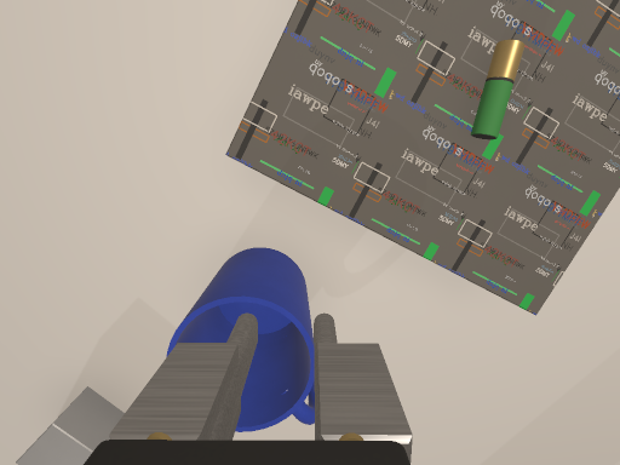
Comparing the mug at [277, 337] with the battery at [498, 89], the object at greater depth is the mug.
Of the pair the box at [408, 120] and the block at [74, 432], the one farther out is the block.
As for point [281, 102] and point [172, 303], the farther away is point [172, 303].
